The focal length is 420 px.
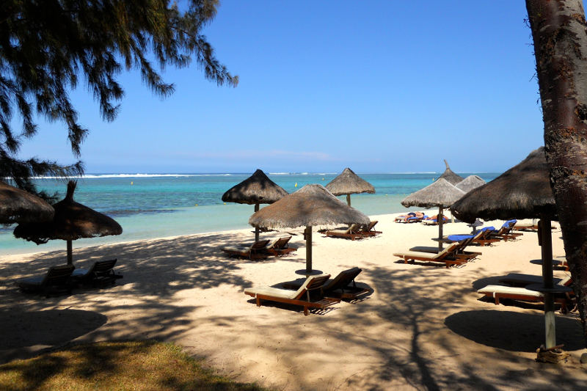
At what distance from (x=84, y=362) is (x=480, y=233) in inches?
468

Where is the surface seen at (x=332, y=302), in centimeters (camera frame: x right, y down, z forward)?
(67, 182, 707)

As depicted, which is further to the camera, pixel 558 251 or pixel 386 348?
pixel 558 251

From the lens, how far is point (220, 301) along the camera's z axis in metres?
7.43

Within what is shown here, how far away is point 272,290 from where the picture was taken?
283 inches

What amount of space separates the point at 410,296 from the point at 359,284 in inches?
47.1

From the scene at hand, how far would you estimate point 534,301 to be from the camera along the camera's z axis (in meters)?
6.45

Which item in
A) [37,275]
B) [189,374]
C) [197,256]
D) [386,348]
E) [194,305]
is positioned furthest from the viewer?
[197,256]

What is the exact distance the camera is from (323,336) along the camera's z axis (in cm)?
548

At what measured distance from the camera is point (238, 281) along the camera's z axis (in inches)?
357

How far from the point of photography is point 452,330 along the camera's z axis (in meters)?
5.63

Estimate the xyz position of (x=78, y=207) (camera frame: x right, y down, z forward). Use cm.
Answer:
(-445, 24, 859)

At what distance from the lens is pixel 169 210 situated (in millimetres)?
35125

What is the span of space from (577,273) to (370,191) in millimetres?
16954

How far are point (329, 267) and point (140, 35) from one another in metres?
6.72

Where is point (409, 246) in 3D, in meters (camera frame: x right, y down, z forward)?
(3.84, 1.69, 13.73)

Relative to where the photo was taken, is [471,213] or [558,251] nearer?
[471,213]

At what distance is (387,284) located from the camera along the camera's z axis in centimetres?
858

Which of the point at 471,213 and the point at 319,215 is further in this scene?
the point at 319,215

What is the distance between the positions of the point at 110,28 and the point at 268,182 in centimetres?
796

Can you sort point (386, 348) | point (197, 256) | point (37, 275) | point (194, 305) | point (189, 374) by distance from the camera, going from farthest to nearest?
point (197, 256) > point (37, 275) > point (194, 305) > point (386, 348) > point (189, 374)

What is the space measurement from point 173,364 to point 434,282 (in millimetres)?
5978

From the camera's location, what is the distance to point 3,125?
7359 mm
